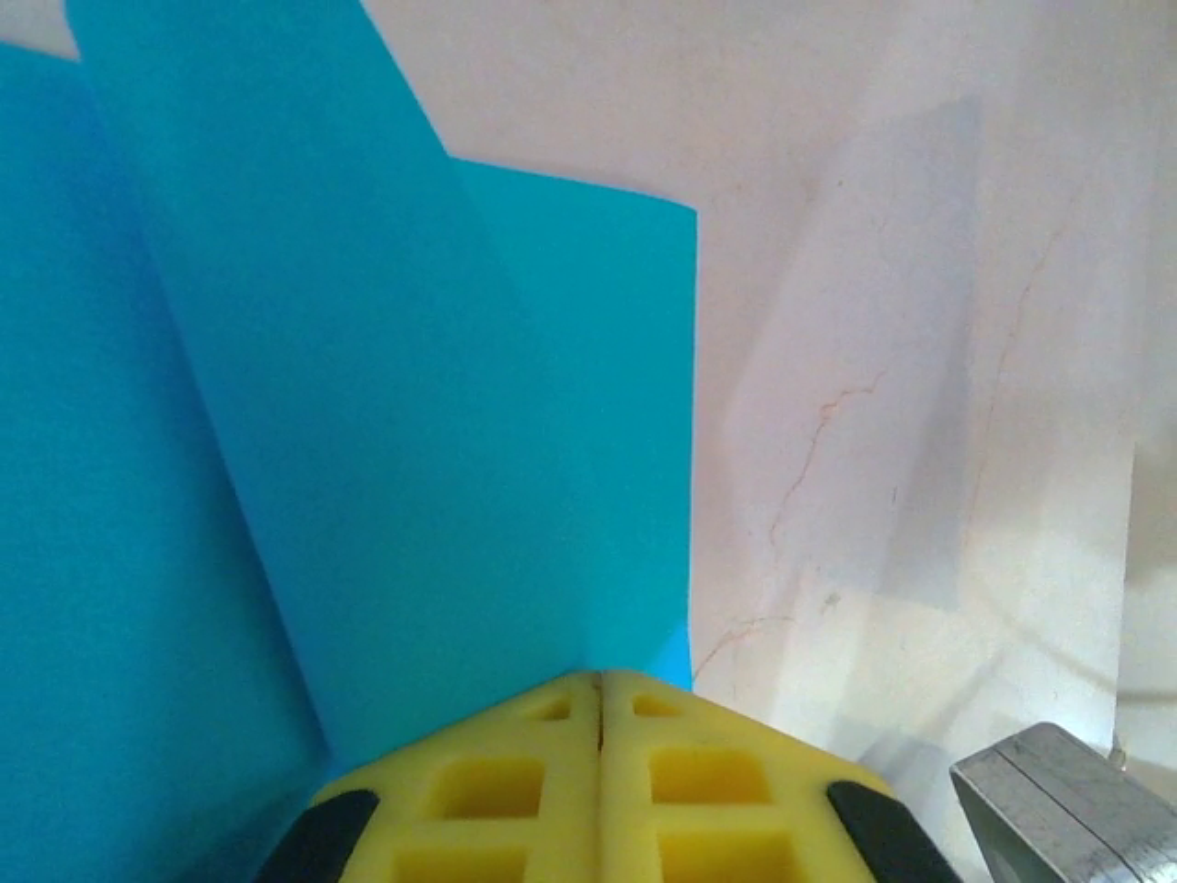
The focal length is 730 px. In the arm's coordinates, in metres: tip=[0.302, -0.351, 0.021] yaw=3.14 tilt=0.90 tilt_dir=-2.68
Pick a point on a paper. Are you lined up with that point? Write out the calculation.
Paper: at (423, 458)
Going straight down, the gripper lands at: (574, 698)
Gap right in the image ≈ -0.025 m
Gap up in the image ≈ 0.035 m
Image right, in the arm's axes = (cos(yaw), sin(yaw)) = (cos(3.14), sin(3.14)) = (-1.000, 0.002)
Image up, in the arm's axes = (-sin(yaw), cos(yaw)) = (-0.002, -1.000)
Move = gap right * image right + gap up * image up = -0.025 * (-1.000, 0.002) + 0.035 * (-0.002, -1.000) = (0.025, -0.035) m
New position = tip + move = (0.302, -0.351) + (0.025, -0.035) = (0.327, -0.386) m
Length of the move = sqrt(0.025^2 + (-0.035)^2) = 0.043 m
Lined up (within 0.02 m)? 0.043 >= 0.02, so no
